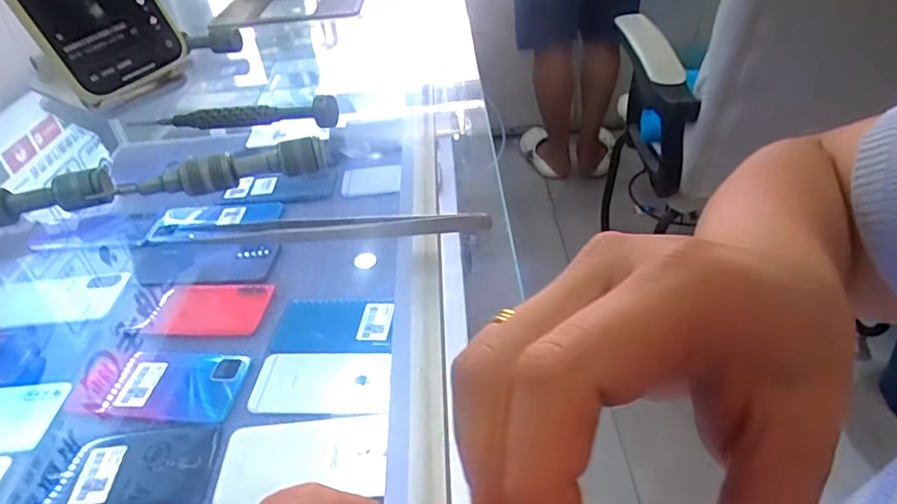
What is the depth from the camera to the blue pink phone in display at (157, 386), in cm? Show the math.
Edges: (78, 384), (241, 389)
Actual size across the view ≈ 15.3 cm
Size in pixels = sqrt((241 - 78)^2 + (389 - 384)^2) = 163 px
Focal length ≈ 580 px
Distance = focal length * actual size / size in pixels = 580 * 15.3 / 163 = 54.4 cm
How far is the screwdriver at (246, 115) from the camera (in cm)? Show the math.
Edges: (127, 123), (338, 120)
Actual size across the view ≈ 11.9 cm
Size in pixels = sqrt((338 - 127)^2 + (123 - 120)^2) = 211 px
Distance = focal length * actual size / size in pixels = 580 * 11.9 / 211 = 32.7 cm
